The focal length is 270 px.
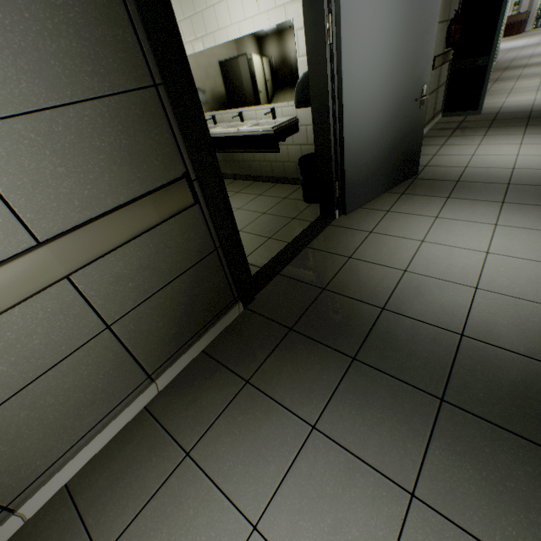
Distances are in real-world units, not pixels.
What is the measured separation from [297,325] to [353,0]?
263 cm

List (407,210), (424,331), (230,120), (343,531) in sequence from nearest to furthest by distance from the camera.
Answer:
(343,531) → (424,331) → (407,210) → (230,120)

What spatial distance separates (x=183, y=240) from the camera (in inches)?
66.7

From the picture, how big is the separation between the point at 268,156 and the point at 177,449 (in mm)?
4094

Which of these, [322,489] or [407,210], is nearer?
[322,489]

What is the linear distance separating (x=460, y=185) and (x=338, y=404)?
3192 mm

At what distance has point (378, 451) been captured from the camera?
4.37ft

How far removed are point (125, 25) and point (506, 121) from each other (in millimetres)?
6359

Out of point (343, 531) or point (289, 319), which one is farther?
point (289, 319)

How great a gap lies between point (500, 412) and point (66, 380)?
7.23 ft

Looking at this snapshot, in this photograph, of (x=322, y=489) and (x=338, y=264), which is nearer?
(x=322, y=489)

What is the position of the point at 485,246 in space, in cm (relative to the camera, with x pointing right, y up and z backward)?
(188, 21, -236)

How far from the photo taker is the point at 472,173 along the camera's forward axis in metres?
3.51

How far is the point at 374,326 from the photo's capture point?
192cm

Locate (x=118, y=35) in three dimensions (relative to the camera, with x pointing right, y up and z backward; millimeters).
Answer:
(-661, 1022, -1179)

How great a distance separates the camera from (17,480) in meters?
1.32

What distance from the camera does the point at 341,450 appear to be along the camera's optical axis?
1363 mm

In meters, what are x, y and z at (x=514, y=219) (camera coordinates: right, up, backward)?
(2.33, 0.49, -2.59)

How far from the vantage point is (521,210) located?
8.76ft

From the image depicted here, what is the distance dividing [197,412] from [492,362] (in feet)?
5.82

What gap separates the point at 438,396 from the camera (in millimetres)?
1478

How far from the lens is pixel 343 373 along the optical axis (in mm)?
1688

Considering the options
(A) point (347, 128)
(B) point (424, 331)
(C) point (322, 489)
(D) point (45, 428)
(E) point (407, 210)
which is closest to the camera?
(C) point (322, 489)
